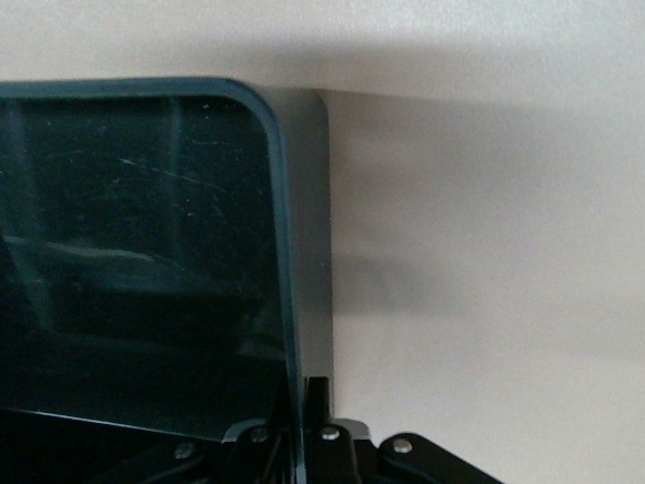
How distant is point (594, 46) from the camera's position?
0.511 ft

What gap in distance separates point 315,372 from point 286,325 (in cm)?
4.6

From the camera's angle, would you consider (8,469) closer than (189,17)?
No

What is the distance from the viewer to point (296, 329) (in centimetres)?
12.6

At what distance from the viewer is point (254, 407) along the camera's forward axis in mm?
249

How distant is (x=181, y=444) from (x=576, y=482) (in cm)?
24.7

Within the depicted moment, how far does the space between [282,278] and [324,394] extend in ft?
0.161

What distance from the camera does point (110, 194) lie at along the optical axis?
0.750 feet

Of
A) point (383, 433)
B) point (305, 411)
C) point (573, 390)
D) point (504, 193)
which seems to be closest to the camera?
point (305, 411)

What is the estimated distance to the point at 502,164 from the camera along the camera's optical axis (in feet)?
0.591

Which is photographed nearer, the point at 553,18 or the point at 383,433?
the point at 553,18

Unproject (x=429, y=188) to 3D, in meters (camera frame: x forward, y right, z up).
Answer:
(0.191, 0.048, 0.024)

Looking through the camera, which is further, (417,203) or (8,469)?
(8,469)

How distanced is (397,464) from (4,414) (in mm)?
275

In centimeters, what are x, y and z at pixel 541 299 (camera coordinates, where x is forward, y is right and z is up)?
(20.2, 10.5, -2.7)

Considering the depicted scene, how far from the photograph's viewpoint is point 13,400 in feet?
0.891

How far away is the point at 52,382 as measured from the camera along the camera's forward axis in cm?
27.4

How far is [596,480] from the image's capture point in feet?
0.797

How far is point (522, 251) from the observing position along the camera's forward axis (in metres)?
0.194

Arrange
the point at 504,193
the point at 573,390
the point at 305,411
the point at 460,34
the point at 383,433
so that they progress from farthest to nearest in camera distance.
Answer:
1. the point at 383,433
2. the point at 573,390
3. the point at 504,193
4. the point at 460,34
5. the point at 305,411

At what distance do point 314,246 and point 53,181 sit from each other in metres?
0.163

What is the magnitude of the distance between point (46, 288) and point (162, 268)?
8.3 centimetres

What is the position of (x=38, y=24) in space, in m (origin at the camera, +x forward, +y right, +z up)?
(0.195, -0.128, 0.097)
